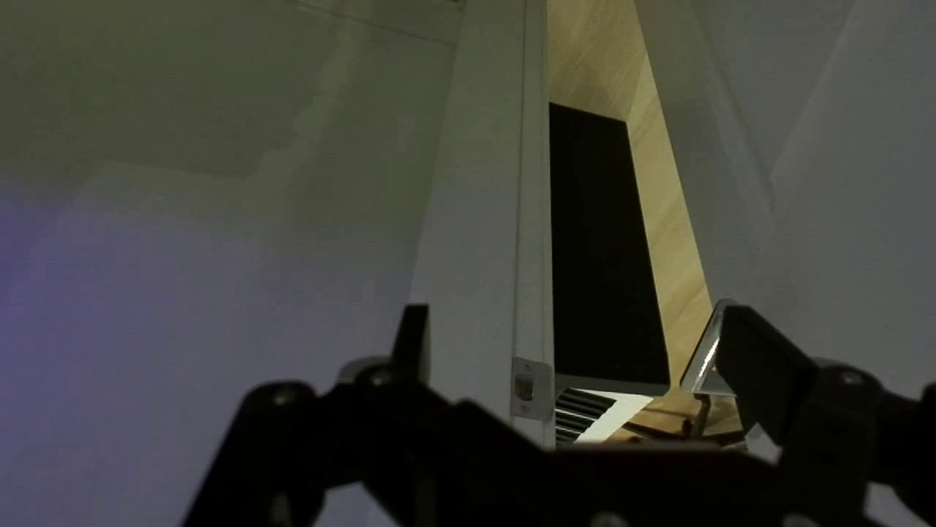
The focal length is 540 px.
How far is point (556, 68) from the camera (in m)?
1.391
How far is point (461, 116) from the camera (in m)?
0.724
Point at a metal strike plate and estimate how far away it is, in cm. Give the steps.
Location: (531, 374)
Opposite edges: (532, 418), (533, 360)
Size in the image = √((533 − 532)² + (418 − 360)²) = 58 px
Physical size ≈ 5.2 cm
Depth = focal length × physical size ÷ size in the image = 540 × 5.2 ÷ 58 = 48.4 cm
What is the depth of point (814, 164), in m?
0.411
